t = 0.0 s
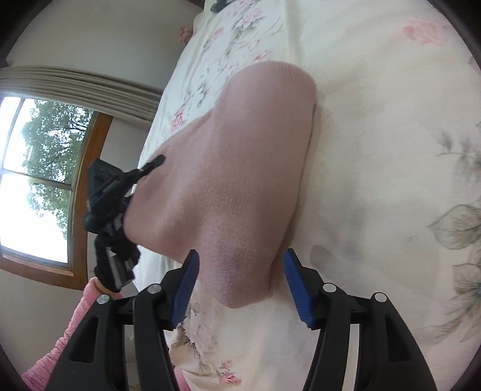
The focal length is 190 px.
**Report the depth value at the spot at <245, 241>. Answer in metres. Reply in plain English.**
Maybe 0.156 m.

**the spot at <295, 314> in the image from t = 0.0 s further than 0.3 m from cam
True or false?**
false

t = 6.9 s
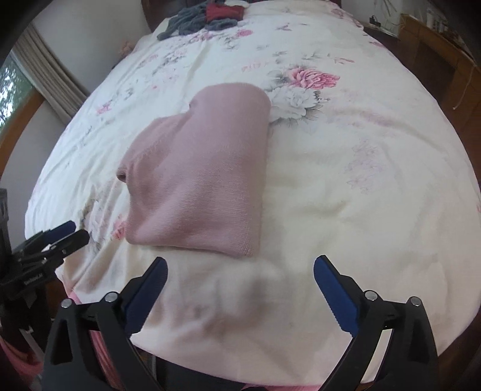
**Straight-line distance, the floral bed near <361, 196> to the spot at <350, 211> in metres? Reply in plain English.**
About 0.032 m apart.

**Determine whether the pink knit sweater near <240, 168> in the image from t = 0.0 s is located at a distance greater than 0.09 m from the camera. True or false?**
true

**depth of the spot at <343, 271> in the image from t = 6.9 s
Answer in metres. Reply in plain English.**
0.205 m.

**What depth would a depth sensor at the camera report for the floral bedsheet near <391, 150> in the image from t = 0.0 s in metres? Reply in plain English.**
About 0.107 m from the camera.

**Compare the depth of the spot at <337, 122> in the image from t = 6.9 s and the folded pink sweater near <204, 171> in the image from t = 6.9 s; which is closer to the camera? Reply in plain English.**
The folded pink sweater near <204, 171> in the image from t = 6.9 s is nearer.

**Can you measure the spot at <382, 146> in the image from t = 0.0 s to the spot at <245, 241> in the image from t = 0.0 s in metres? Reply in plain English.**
It comes to 0.145 m.

